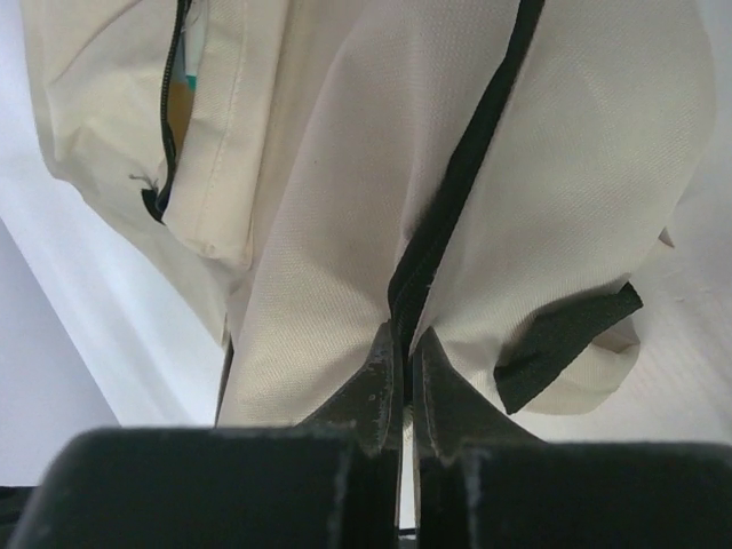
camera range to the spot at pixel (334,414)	8.2cm
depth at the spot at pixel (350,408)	8.4cm
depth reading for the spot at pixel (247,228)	30.0cm
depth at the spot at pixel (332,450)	3.4cm
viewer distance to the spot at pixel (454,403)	8.5cm
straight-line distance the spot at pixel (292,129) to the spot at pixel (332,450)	26.3cm
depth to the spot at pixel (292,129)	27.7cm
